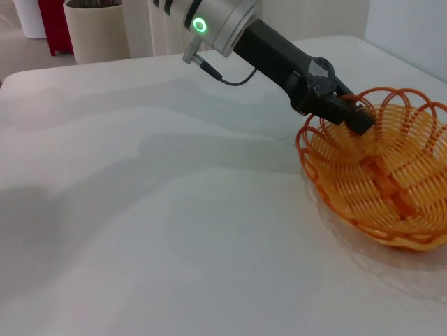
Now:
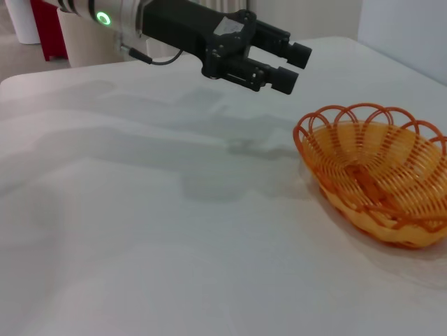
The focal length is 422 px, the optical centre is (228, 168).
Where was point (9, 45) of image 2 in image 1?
[15, 40]
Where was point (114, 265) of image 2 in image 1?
[116, 267]
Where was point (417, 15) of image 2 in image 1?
[426, 15]
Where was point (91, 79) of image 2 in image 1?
[95, 76]
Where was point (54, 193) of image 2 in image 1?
[56, 192]
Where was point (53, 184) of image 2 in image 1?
[56, 183]
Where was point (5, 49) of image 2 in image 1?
[11, 44]
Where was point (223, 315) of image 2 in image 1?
[225, 320]
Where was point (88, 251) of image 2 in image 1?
[90, 252]
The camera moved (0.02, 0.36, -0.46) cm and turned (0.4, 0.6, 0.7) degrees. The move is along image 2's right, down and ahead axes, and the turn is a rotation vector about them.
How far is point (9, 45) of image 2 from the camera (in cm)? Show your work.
Match in image 1: (15, 40)
Lens distortion: small
With the camera's turn undone = (15, 40) rotated by (-0.4, -0.6, -0.7) degrees = (8, 45)
Disparity in x = 8 - 9 = -1 px, too small to triangulate
Depth by eye ~ 275.9 cm
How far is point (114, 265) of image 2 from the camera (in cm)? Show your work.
Match in image 1: (116, 267)
Lens distortion: small
With the camera's turn undone = (116, 267) rotated by (-0.4, -0.6, -0.7) degrees = (112, 272)
Disparity in y = 272 - 265 = 7 px, too small to triangulate
Depth by eye ~ 30.2 cm
